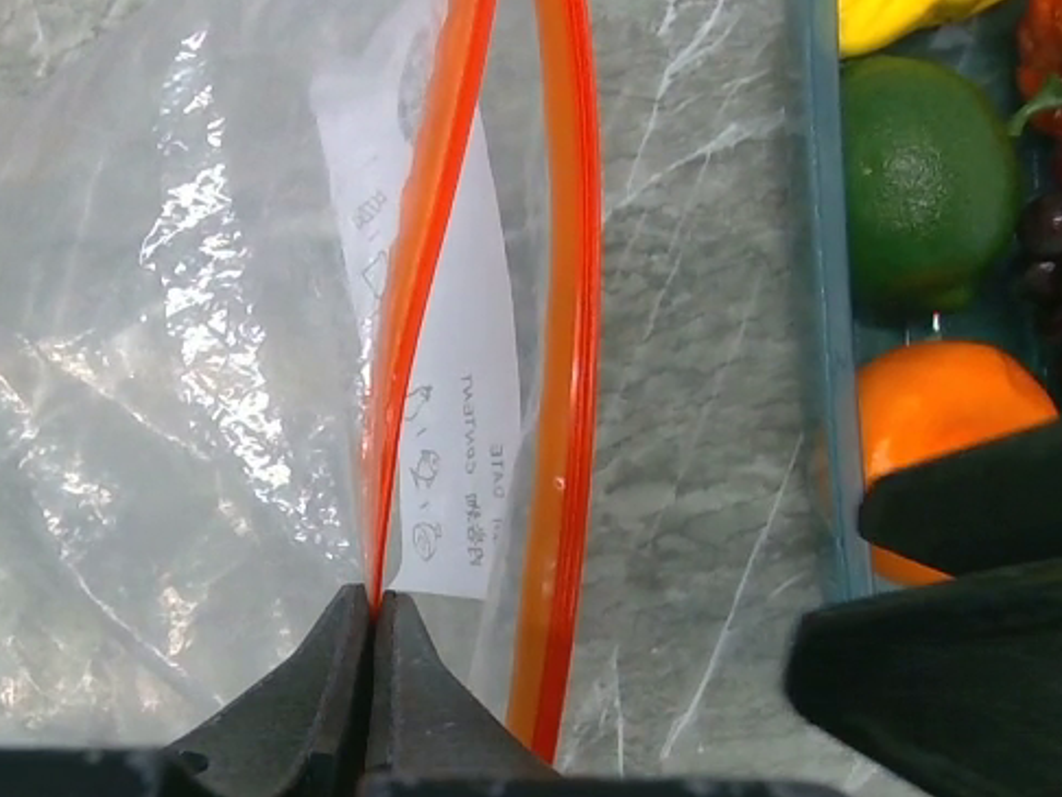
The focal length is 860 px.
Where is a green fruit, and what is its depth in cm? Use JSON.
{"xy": [929, 151], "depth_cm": 26.8}
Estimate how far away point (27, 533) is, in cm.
32.3
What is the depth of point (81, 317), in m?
0.320
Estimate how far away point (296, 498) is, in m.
0.326
